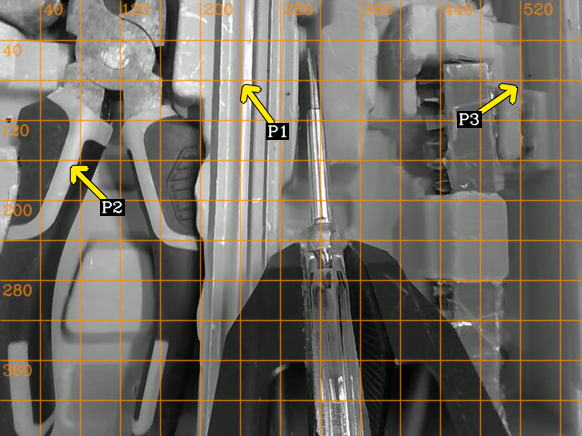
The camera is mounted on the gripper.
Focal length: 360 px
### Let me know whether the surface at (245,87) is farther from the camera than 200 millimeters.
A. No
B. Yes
A

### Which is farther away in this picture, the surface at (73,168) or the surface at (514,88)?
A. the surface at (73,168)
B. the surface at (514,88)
B

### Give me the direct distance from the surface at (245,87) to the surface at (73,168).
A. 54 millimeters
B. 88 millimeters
A

